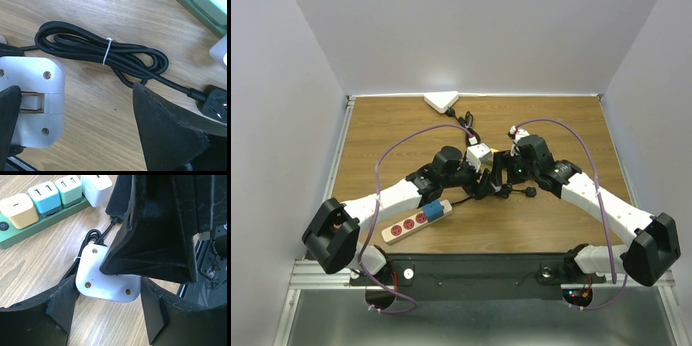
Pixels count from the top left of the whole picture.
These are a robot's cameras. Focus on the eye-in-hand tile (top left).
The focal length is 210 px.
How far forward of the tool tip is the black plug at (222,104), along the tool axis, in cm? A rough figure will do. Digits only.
3
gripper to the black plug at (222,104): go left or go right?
right
